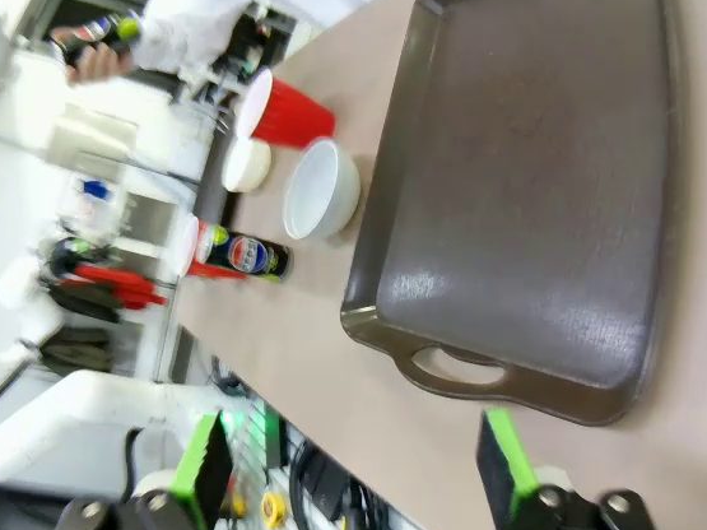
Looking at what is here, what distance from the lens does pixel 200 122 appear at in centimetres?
442.0

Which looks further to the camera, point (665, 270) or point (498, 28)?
point (498, 28)

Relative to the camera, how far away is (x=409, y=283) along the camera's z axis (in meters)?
0.398

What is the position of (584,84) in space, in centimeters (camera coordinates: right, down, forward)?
(16.5, -13.1, 28.6)

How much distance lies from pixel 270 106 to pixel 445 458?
1.427 ft

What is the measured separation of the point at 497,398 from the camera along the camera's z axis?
26.7cm

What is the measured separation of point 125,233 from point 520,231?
454.0 centimetres

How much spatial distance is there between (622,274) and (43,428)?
100.1cm

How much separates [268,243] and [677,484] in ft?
1.693

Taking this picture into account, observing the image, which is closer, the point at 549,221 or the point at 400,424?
the point at 549,221

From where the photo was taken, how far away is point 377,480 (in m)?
0.371

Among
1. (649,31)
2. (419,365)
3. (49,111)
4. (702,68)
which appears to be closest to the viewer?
(702,68)

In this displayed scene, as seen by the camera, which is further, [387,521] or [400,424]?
[387,521]

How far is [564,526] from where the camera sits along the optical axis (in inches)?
4.00

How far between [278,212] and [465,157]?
1.231 feet

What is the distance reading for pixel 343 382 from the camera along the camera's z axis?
448mm

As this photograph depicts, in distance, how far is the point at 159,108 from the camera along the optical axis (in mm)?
4194

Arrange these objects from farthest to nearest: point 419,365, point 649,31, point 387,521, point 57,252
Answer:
point 57,252, point 387,521, point 419,365, point 649,31

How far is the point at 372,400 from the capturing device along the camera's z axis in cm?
40.4

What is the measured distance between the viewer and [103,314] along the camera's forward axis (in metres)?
3.959

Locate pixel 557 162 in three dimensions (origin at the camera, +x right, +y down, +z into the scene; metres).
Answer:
(0.142, -0.073, 0.297)

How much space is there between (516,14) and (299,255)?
15.17 inches

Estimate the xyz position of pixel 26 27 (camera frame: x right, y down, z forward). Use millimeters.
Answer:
(-3288, -2480, 3401)
